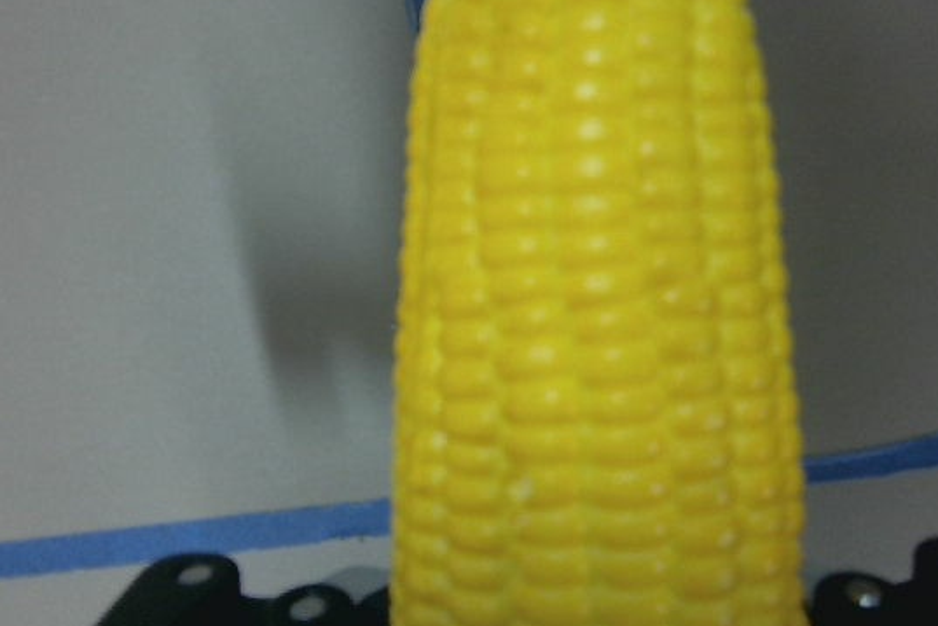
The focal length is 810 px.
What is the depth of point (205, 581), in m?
0.11
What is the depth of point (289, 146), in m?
0.19
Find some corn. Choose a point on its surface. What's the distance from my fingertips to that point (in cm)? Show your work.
Where the fingertips would meet: pixel (556, 511), depth ≈ 16.0 cm
Corn: pixel (600, 481), depth ≈ 8.6 cm
Ahead = object depth - fingertip depth = 8.6 - 16.0 = -7.4 cm
Right of the fingertips ≈ -0.1 cm
Down from the fingertips ≈ -3.0 cm
Total distance = √(ahead² + right² + down²) = √((-7.4)² + (-0.1)² + (-3.0)²) = 8.0 cm
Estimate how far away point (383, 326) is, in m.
0.20
